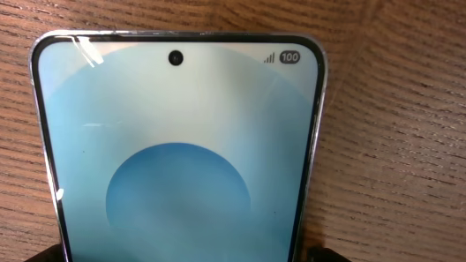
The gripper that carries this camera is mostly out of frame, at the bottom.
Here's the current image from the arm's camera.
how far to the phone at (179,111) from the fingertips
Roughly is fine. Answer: 5 cm, roughly.
